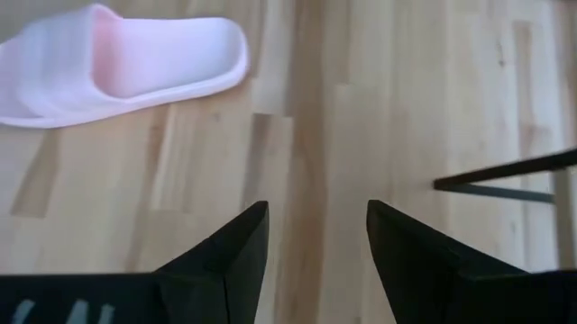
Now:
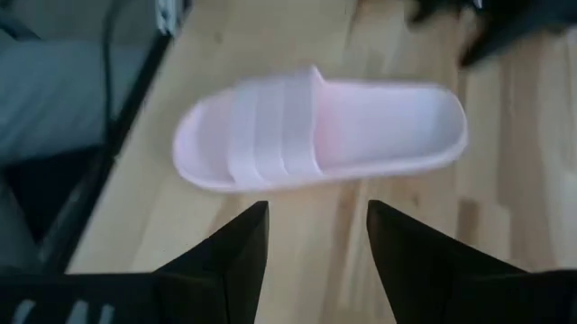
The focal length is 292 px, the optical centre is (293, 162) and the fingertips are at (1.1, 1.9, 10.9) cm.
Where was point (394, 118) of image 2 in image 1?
[187, 47]
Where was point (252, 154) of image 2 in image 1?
[40, 92]
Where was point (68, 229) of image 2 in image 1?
out of view
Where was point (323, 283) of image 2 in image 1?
[138, 193]
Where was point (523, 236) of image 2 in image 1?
[303, 139]
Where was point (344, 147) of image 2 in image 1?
[144, 75]
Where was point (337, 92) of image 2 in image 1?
[133, 26]
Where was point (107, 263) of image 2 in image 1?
out of view
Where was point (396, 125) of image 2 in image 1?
[189, 53]
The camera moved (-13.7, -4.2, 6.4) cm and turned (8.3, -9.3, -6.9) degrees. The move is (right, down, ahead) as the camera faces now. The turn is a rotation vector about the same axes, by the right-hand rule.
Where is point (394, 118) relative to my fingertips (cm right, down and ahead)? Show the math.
In image 1: (187, 47)
Lens distortion: small
Without the rotation = (187, 47) rotated by (-8.3, 9.3, 6.9) degrees = (252, 89)
Parallax in x = 252 - 394 = -142 px
Pixels from centre = 252 - 293 = -41 px
Depth = (focal length * move right - pixels from centre * move ahead) / parallax = (292 * (-13.7) - (-41) * 6.4) / (-142) = (-4000.4 - (-262.4)) / (-142) = -3738 / (-142) = 26.3 cm
Right of the camera = (x - centre x) * depth / focal length = (394 - 293) * 26.3 / 292 = 9.1 cm
Down from the camera = (y - centre y) * depth / focal length = (118 - 162) * 26.3 / 292 = -4.0 cm
From the fingertips = (right, down, depth) - fingertips = (9.1, -4.0, 26.3) - (1.1, 1.9, 10.9) = (8.0, -5.9, 15.4) cm
Would closing now pinch that exact spot? no
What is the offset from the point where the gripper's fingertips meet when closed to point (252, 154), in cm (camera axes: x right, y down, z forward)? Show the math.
In image 1: (40, 92)
Lens distortion: small
Without the rotation = (40, 92) rotated by (-8.3, 9.3, 6.9) degrees = (125, 118)
Parallax in x = 125 - 252 = -127 px
Pixels from centre = 125 - 293 = -168 px
Depth = (focal length * move right - pixels from centre * move ahead) / parallax = (292 * (-13.7) - (-168) * 6.4) / (-127) = (-4000.4 - (-1075.2)) / (-127) = -2925.2 / (-127) = 23.0 cm
Right of the camera = (x - centre x) * depth / focal length = (252 - 293) * 23.0 / 292 = -3.2 cm
Down from the camera = (y - centre y) * depth / focal length = (154 - 162) * 23.0 / 292 = -0.6 cm
From the fingertips = (right, down, depth) - fingertips = (-3.2, -0.6, 23.0) - (1.1, 1.9, 10.9) = (-4.3, -2.5, 12.1) cm
Would closing now pinch that exact spot? no
